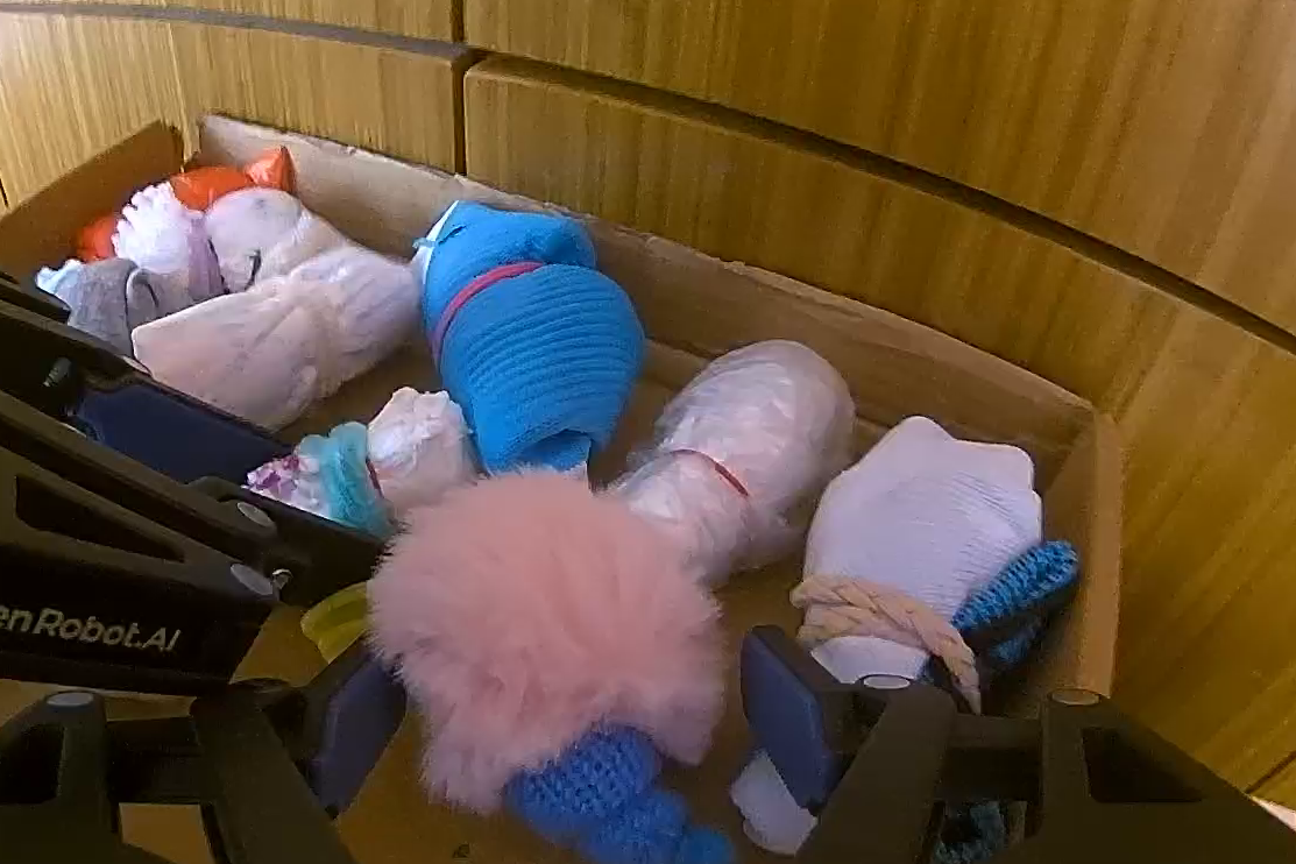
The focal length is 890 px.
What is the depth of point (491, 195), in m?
0.239
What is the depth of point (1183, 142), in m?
0.137
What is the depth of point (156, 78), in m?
0.285
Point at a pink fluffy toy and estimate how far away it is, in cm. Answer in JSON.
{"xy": [551, 636], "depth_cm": 13.0}
